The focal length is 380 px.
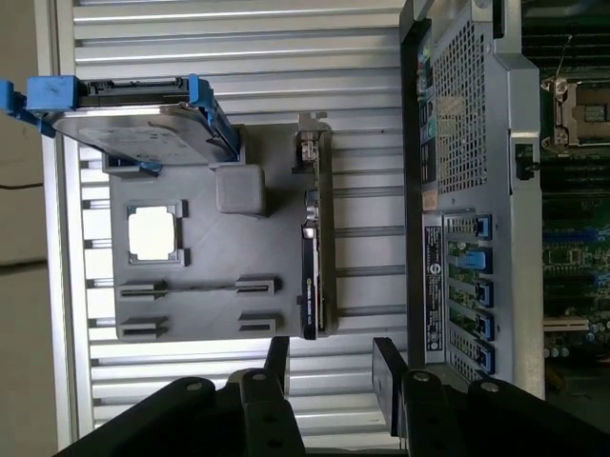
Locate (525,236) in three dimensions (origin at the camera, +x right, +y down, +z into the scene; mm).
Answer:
(119, 2, 202)

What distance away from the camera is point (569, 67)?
348 millimetres

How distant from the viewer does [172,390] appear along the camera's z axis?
0.330 ft

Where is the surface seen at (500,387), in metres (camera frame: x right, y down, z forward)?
(0.055, 0.043, 0.105)

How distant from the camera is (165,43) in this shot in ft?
1.212

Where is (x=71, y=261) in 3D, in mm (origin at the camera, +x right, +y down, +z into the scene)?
(-234, 29, 372)

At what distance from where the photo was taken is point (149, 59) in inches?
14.58

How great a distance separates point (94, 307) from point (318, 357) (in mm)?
229

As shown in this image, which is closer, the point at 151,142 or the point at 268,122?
the point at 151,142

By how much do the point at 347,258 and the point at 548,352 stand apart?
0.205 meters

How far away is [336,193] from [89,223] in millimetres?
247

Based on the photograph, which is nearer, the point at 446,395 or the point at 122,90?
the point at 446,395

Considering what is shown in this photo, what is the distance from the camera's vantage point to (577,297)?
1.152 ft

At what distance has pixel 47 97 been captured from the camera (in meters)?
0.210

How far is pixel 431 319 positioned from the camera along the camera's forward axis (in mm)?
356

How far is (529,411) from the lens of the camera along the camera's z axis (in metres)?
0.092

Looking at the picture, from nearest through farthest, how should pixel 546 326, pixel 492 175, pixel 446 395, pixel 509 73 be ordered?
pixel 446 395, pixel 509 73, pixel 492 175, pixel 546 326

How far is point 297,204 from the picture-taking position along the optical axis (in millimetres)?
366

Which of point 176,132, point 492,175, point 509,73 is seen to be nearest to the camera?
point 509,73

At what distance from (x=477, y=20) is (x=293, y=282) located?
10.02 inches

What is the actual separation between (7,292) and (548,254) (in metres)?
1.478

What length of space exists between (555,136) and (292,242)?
265 millimetres
